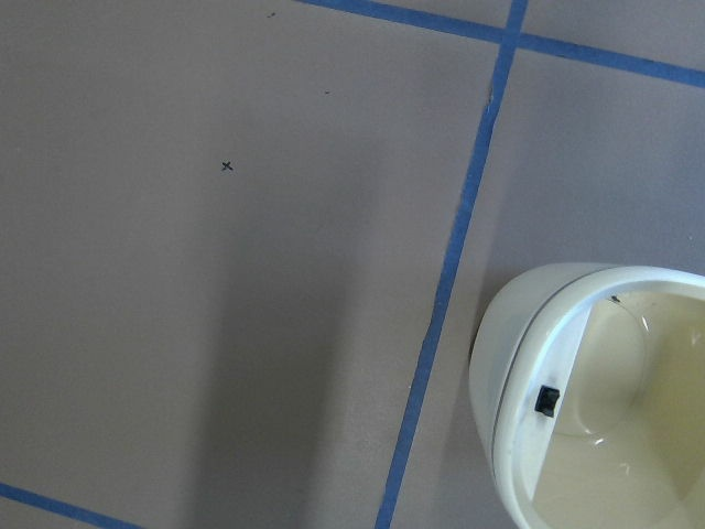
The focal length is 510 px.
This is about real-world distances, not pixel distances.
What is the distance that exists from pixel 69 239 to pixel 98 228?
2.3 cm

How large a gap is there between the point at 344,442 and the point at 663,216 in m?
0.263

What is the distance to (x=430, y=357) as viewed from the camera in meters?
0.351

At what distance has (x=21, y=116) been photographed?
36.5 cm

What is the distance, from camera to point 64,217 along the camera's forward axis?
36.7 cm

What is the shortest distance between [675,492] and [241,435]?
276 millimetres

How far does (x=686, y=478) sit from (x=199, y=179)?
35.6cm

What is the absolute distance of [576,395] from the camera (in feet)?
1.114

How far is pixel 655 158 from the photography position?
0.332 metres

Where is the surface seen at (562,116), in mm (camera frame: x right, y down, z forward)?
(137, -96, 335)

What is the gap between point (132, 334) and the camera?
36.8 cm

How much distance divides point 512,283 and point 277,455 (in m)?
0.203

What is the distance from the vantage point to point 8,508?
1.257ft

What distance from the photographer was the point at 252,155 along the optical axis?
353mm

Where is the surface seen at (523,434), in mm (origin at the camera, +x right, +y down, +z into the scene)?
(71, 72, 214)

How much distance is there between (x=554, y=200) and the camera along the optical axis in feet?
1.111

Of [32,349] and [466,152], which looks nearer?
[466,152]

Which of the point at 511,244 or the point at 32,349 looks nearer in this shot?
the point at 511,244

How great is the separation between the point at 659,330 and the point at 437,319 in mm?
143

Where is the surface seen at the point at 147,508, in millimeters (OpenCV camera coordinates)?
(-152, 181, 374)
